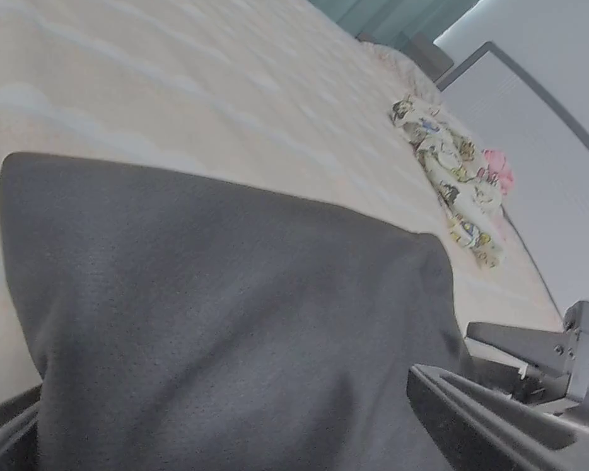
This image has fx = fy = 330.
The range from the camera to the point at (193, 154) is 17 centimetres.
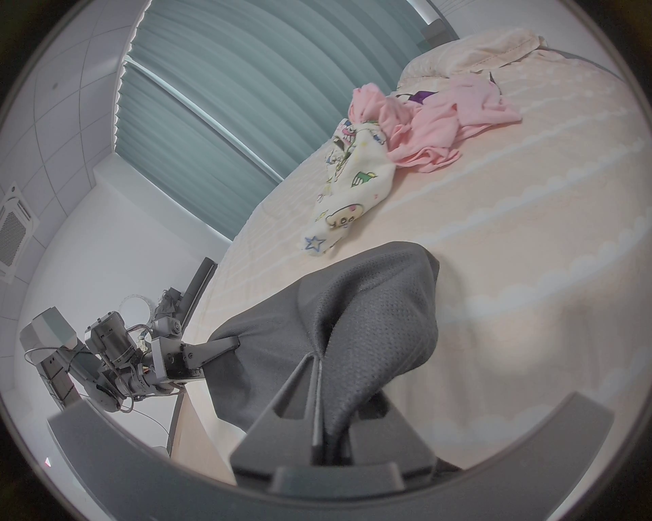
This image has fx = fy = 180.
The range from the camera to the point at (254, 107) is 111 centimetres.
